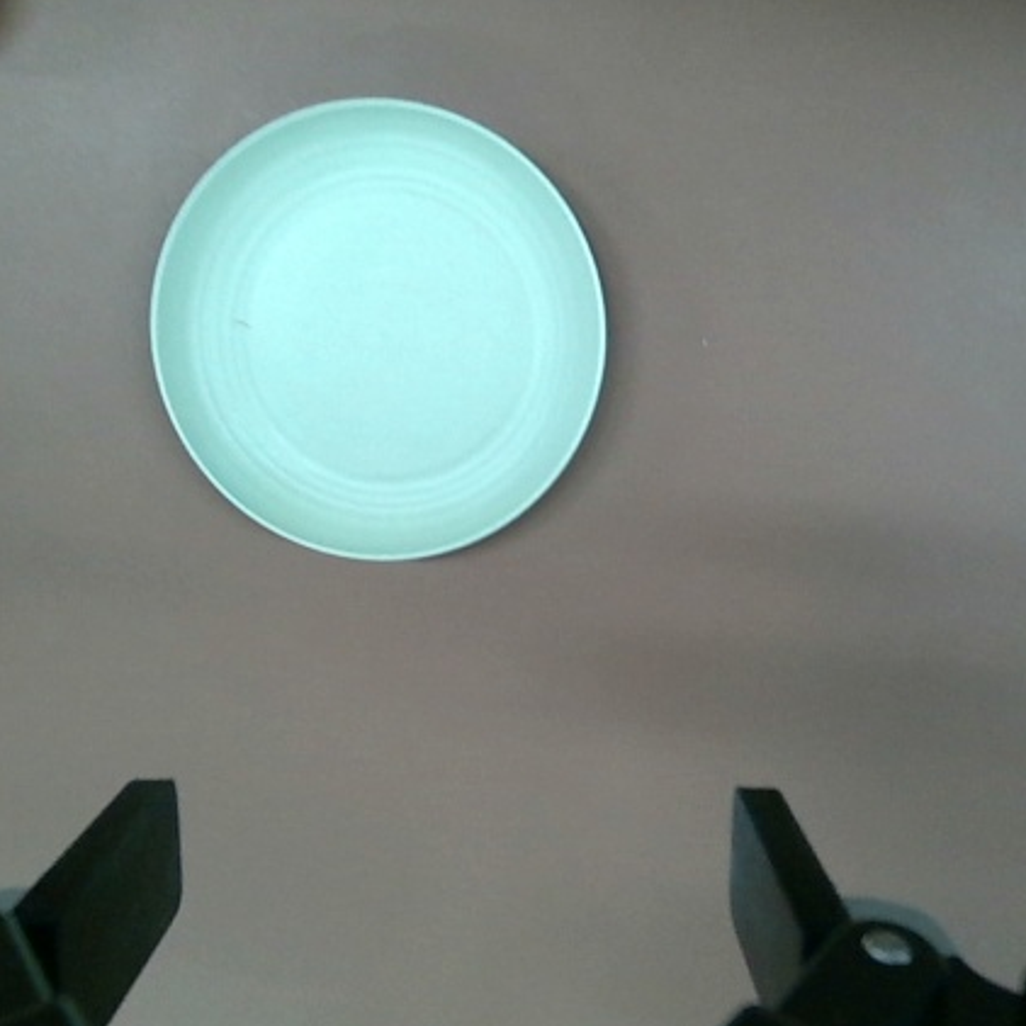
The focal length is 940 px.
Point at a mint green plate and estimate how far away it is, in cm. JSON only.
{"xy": [382, 319], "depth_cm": 48.6}
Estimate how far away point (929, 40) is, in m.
0.46
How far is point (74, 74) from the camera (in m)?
0.48
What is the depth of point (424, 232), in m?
0.48
